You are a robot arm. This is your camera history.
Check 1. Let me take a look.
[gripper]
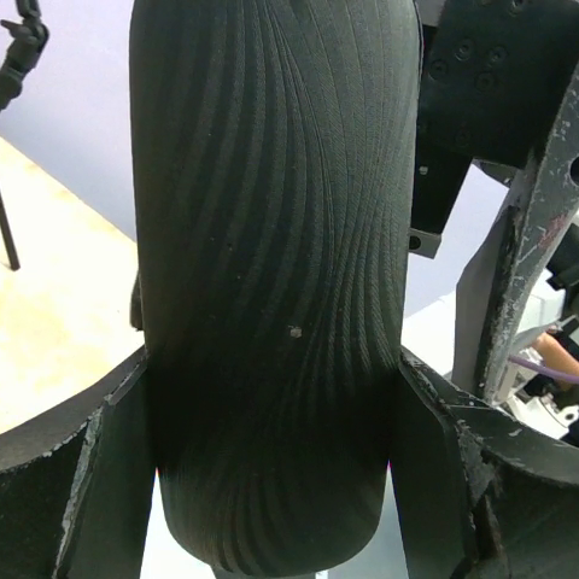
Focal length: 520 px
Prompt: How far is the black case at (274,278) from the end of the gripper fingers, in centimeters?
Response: The black case at (274,278) is located 5.1 centimetres from the end effector's fingertips.

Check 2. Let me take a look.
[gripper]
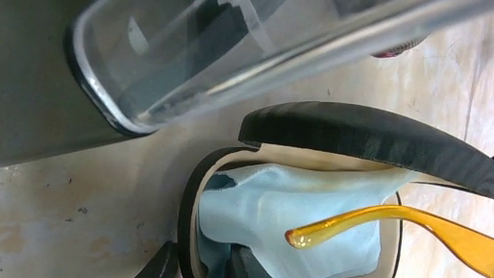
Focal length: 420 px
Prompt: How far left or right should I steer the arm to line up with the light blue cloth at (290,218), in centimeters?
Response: The lateral offset of the light blue cloth at (290,218) from the gripper fingertips is 3.1 centimetres right.

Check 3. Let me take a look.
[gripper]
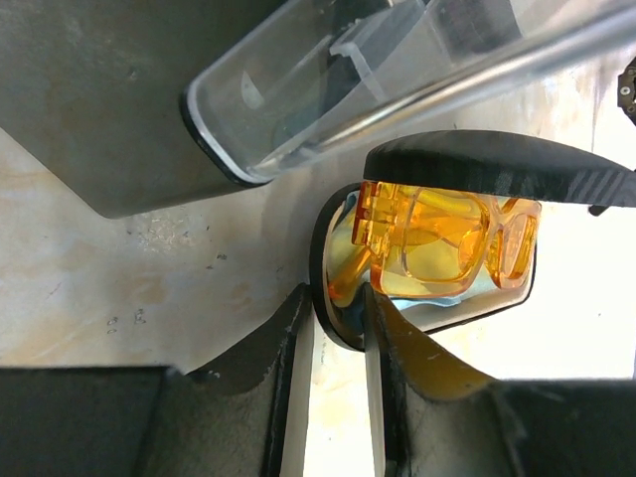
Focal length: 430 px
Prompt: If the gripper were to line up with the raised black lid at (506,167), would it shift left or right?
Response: To line up with the raised black lid at (506,167), the gripper must shift right.

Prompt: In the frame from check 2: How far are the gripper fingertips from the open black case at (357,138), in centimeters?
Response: Measured at the fingertips, my distance to the open black case at (357,138) is 6.7 centimetres.

